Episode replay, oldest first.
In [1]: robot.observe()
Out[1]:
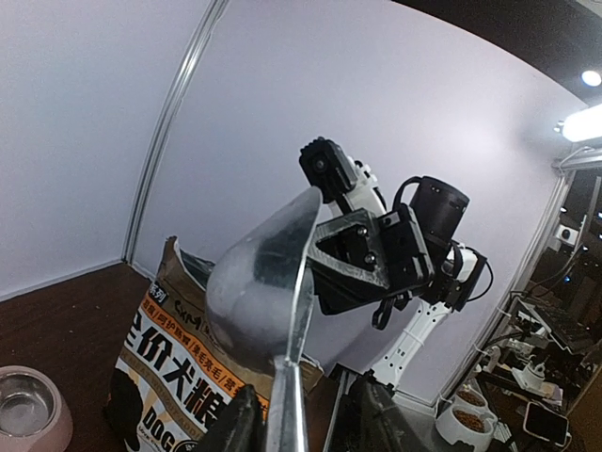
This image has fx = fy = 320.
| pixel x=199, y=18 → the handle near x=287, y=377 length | 969 mm |
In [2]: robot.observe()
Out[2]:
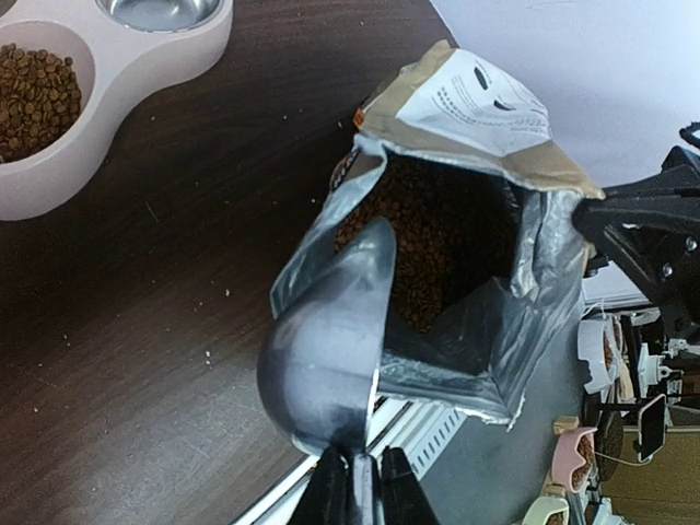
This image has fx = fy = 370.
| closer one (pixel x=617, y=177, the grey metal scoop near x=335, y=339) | The grey metal scoop near x=335, y=339 |
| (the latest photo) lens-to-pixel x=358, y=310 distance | 98 mm |
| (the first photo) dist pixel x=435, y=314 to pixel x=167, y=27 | 911 mm |
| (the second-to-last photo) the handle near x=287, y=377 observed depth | 87 mm |
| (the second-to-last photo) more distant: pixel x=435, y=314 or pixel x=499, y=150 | Pixel x=499, y=150 |
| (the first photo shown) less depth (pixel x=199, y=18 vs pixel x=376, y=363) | Pixel x=376, y=363 |
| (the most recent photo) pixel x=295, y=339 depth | 92 mm |
